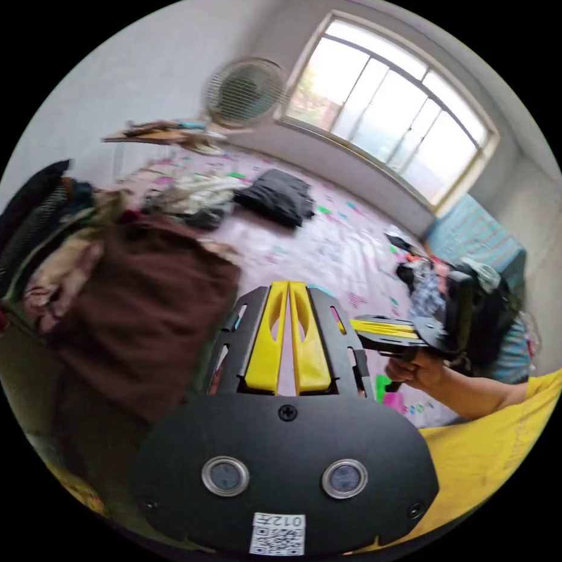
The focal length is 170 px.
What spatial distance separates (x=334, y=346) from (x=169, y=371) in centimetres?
19.7

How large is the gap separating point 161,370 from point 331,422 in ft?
0.670

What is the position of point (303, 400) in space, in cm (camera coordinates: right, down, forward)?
(0.7, 4.1, 4.9)

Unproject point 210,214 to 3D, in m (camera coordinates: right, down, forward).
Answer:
(-0.243, -0.232, 0.537)

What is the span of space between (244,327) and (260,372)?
1.05 inches

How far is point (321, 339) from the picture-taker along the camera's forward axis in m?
0.079

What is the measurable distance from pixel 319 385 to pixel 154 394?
20.2 cm

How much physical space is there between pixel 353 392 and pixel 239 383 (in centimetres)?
4.6

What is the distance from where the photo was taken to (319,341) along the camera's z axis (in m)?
0.078

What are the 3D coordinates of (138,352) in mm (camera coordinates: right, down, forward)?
(-171, 84, 149)

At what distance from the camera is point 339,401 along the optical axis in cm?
4.8

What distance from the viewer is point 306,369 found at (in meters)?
0.065

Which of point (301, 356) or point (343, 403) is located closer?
point (343, 403)

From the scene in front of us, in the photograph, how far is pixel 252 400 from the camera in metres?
0.049

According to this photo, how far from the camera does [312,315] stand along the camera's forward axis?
0.092 meters

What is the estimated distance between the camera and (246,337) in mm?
79

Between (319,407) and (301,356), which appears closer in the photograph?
(319,407)

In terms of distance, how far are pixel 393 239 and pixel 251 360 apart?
1.294 metres

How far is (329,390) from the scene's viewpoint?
6.0 centimetres

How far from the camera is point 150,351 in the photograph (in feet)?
0.520
